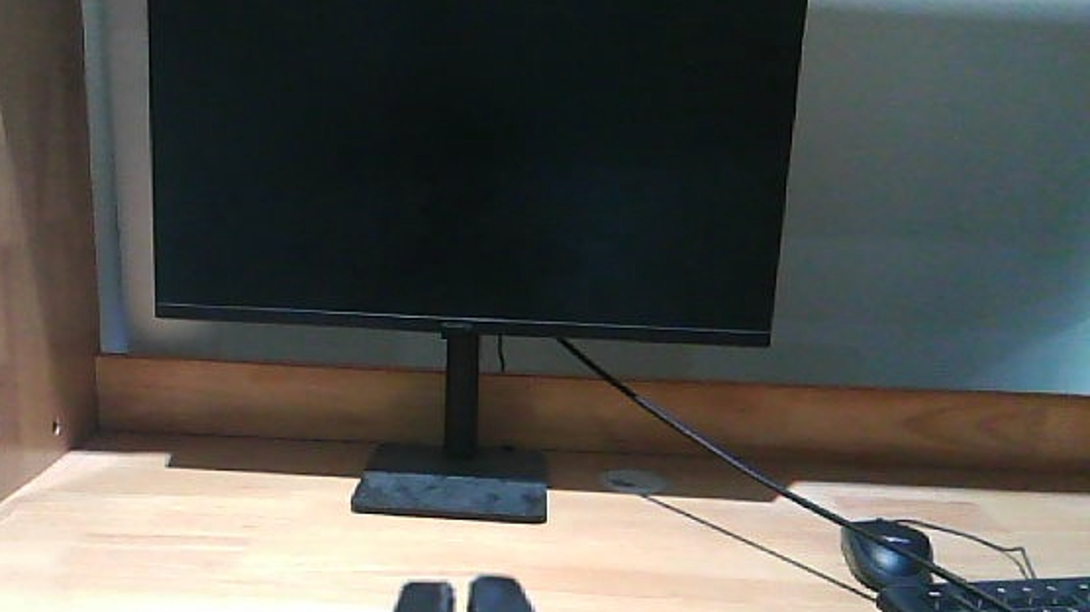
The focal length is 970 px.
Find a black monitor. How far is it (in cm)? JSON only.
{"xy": [473, 144], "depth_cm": 79.3}
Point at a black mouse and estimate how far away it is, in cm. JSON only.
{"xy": [887, 558], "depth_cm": 71.5}
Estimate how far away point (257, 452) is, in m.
0.982
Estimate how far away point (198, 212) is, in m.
0.827
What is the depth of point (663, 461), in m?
0.997
